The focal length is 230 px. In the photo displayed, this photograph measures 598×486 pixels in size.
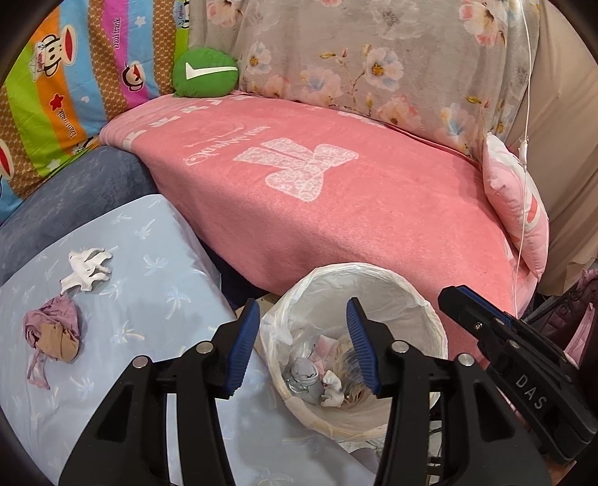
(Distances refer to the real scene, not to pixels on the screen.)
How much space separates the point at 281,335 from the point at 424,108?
858 millimetres

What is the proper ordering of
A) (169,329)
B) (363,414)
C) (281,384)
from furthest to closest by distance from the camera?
(363,414)
(169,329)
(281,384)

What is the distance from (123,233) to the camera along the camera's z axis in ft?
1.107

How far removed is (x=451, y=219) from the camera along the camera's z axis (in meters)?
0.422

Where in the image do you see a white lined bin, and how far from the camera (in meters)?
(404, 284), 0.326 meters

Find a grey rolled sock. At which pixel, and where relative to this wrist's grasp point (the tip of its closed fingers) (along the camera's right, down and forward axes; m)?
(305, 376), offset (0.002, 0.203, 0.237)

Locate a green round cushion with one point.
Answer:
(206,73)

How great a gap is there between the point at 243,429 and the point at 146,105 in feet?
3.874

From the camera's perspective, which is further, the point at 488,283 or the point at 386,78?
the point at 386,78

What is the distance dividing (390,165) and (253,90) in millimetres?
843

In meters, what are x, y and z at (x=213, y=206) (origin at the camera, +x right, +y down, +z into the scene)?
(-0.191, -0.081, 0.455)

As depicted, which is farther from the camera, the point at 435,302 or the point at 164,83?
the point at 164,83

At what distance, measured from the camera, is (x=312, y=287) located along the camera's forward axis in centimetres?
33.2

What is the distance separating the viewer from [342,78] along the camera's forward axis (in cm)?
72.4

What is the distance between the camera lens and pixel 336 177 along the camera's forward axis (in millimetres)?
462

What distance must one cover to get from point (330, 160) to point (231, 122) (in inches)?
14.52

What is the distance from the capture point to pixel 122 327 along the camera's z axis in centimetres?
22.8

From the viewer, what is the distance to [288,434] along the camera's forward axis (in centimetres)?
18.5

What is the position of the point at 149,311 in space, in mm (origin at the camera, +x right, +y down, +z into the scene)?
(-214, 92, 255)

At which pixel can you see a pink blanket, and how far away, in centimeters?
(336, 194), 41.8 centimeters

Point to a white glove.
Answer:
[86,267]

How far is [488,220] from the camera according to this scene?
0.446m

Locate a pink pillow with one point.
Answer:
(520, 209)
